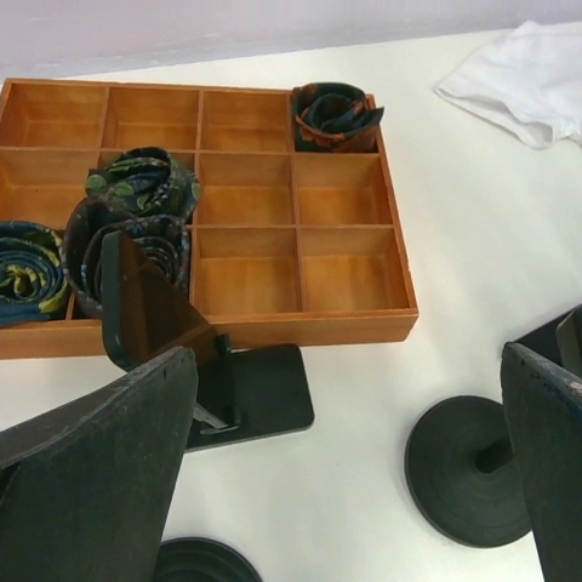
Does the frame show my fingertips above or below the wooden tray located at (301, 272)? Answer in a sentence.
The fingertips appear below the wooden tray located at (301, 272) in the frame.

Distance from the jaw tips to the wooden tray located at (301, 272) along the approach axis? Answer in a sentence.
In the pointing direction, the distance still to close between the jaws and the wooden tray located at (301, 272) is 20 cm.

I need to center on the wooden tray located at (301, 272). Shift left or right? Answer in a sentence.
From the hand's current position, the wooden tray located at (301, 272) is to the left.

